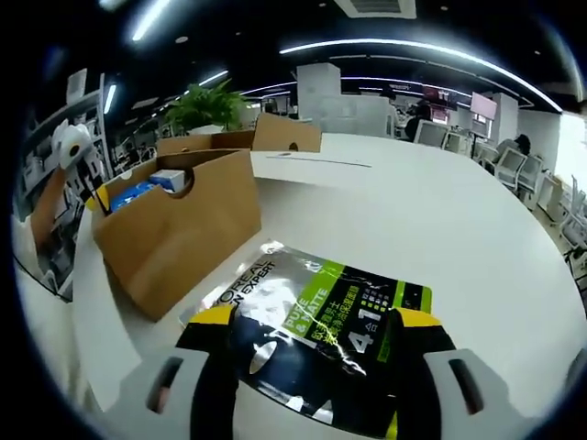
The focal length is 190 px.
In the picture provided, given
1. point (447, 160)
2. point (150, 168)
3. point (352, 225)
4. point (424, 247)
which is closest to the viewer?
point (424, 247)

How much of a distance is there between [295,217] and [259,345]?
0.153m

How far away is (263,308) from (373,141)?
76.9 centimetres

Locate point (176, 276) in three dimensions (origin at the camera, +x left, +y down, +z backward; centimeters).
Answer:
(10.3, 4.1, -11.9)

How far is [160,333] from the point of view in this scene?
9.8 centimetres

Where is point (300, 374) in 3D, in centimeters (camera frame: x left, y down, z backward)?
(0.5, 8.7, -8.6)

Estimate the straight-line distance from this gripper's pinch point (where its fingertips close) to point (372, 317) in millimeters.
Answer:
35

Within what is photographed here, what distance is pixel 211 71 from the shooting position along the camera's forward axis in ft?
10.267

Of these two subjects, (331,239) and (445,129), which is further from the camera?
(445,129)

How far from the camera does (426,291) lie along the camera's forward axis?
127 millimetres

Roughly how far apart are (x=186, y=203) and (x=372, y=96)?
1141 mm

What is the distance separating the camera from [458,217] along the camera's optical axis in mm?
216

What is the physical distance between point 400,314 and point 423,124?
7.435 ft

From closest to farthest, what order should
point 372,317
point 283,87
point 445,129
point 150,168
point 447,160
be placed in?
1. point 372,317
2. point 150,168
3. point 447,160
4. point 445,129
5. point 283,87

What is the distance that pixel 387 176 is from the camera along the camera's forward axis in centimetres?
34.8

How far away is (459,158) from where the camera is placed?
589mm

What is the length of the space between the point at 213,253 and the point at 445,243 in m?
0.235

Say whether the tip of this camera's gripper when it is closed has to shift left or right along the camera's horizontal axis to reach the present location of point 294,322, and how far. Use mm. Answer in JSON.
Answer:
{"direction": "left", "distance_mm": 21}

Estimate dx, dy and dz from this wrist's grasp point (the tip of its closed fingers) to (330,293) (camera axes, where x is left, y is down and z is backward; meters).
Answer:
(-0.005, -0.003, -0.009)

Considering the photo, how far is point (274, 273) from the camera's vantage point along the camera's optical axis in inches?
6.11

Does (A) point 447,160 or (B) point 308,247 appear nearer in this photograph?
(B) point 308,247

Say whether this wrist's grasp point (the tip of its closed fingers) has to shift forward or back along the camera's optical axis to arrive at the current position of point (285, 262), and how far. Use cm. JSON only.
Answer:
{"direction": "forward", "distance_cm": 3.9}

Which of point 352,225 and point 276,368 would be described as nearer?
point 276,368

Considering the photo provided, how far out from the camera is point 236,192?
159 millimetres

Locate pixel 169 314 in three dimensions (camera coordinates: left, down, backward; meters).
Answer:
(0.114, 0.075, -0.113)

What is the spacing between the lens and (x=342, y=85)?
428.3 cm

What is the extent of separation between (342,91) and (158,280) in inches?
225.14
